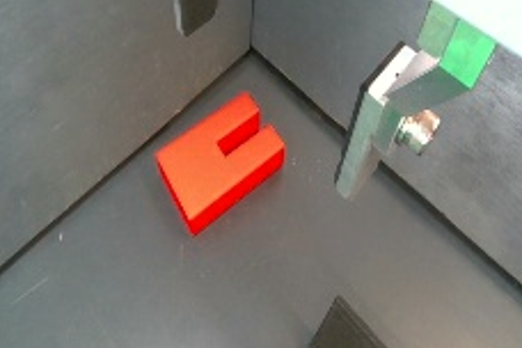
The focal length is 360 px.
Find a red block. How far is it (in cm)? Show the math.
Position in the image: (211, 165)
Edge pixels: (172, 196), (268, 126)
Apparent size = sqrt((268 - 172)^2 + (196 - 126)^2) = 119 px
Physical size: about 10.0 cm
Distance from the camera = focal length * physical size / apparent size = 360 * 10.0 / 119 = 30.3 cm
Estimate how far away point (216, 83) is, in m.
0.393
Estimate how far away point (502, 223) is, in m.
0.287
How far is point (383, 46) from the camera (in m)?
0.334
